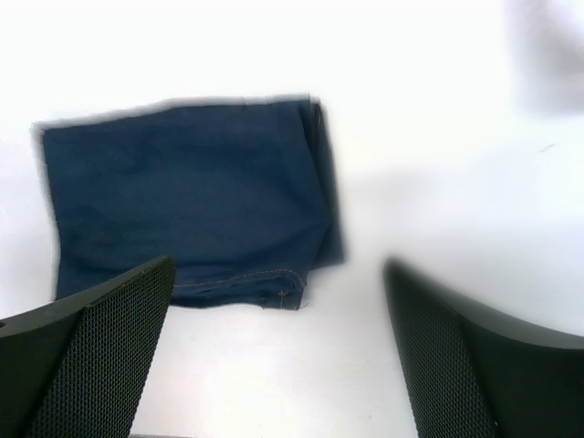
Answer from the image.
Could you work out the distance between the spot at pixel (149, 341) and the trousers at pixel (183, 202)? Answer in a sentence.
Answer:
They're about 28 cm apart.
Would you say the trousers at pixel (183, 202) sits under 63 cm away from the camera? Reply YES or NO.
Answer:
YES
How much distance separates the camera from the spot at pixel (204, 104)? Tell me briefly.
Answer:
About 38 cm from the camera.
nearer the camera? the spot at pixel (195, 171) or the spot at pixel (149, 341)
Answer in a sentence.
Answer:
It's the spot at pixel (149, 341).
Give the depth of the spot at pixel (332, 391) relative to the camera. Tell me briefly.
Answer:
About 39 cm.
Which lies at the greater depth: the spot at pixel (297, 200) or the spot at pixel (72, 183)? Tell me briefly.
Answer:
the spot at pixel (72, 183)
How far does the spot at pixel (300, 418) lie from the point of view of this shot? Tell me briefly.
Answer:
41 cm, roughly.
